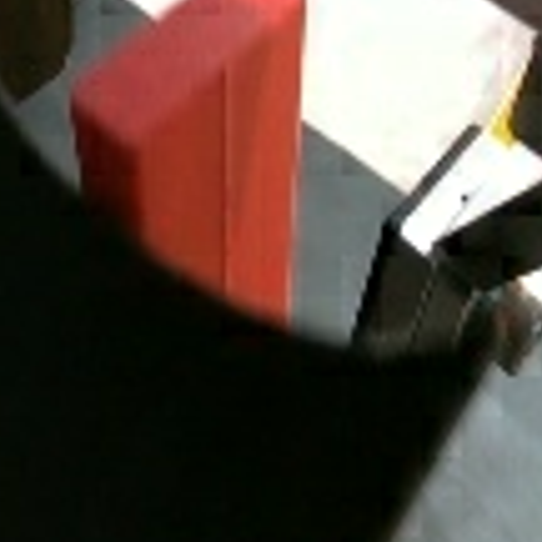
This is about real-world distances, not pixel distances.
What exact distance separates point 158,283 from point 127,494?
0.023 meters

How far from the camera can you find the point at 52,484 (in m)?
0.111

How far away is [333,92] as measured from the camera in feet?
1.973

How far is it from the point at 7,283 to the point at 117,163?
0.080ft

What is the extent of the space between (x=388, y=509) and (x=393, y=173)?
0.490 m

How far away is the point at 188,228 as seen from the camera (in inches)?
5.14

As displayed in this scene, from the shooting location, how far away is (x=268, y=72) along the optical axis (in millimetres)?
132

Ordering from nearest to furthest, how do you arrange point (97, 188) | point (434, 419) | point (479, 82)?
point (434, 419) → point (97, 188) → point (479, 82)

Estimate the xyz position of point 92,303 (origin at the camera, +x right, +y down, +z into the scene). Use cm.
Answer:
(-2.6, 0.4, 11.5)

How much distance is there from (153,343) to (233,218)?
0.035 meters

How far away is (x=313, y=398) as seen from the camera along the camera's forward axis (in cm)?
10.1

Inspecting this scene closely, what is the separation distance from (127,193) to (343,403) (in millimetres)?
40

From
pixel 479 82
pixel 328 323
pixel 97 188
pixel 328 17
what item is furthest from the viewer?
pixel 328 17

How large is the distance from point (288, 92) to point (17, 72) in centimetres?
5.4

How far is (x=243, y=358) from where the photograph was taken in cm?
10.5

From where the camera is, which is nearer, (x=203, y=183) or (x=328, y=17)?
(x=203, y=183)

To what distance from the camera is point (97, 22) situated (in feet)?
1.830

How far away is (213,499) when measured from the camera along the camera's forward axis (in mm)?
103

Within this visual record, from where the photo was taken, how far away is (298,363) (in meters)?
0.102

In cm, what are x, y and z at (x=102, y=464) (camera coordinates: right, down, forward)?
(-2.4, 2.1, 10.9)

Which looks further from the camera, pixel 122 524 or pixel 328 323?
pixel 328 323

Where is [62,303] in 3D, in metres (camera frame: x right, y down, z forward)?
(-0.031, 0.004, 0.117)
